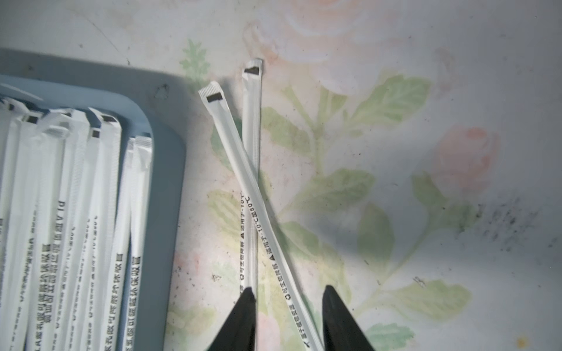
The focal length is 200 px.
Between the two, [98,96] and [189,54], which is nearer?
[98,96]

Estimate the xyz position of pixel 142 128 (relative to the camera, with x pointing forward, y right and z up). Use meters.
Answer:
(0.148, -0.105, 0.037)

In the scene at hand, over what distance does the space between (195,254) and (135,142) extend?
9.1 cm

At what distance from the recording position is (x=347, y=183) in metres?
0.146

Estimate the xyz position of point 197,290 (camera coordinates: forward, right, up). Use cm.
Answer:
(15.6, -6.8, -8.0)

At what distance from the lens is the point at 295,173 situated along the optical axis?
0.484 ft

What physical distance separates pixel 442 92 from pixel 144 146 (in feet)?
0.711

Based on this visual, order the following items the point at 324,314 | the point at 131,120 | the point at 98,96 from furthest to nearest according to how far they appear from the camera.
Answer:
1. the point at 131,120
2. the point at 98,96
3. the point at 324,314

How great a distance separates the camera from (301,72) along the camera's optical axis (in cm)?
14.4

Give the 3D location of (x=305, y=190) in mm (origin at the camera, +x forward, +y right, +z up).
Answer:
(148, 17, -6)

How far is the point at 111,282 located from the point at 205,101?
0.148m

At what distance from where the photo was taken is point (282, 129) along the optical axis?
0.481 ft

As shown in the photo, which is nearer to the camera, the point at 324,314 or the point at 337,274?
the point at 324,314

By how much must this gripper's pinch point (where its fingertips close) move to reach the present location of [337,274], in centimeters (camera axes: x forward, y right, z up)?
(5.4, 4.1, -1.5)

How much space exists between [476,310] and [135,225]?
260 millimetres

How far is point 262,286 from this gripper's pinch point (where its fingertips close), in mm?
65

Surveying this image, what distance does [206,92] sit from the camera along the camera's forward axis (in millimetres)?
149

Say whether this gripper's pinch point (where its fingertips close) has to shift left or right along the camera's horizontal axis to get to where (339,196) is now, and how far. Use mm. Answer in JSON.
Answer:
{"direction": "right", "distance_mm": 41}

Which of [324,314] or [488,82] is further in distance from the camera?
[488,82]

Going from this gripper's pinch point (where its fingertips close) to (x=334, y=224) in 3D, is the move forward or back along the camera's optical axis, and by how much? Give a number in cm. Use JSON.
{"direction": "forward", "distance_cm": 5.2}

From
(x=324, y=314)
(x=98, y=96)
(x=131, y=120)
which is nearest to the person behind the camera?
(x=324, y=314)

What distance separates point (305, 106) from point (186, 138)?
0.093m

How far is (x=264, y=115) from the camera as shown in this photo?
0.147 meters

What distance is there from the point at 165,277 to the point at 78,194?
0.088m

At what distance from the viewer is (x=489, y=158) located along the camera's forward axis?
13.9cm

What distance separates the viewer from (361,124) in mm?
143

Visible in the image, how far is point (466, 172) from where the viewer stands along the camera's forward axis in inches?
5.52
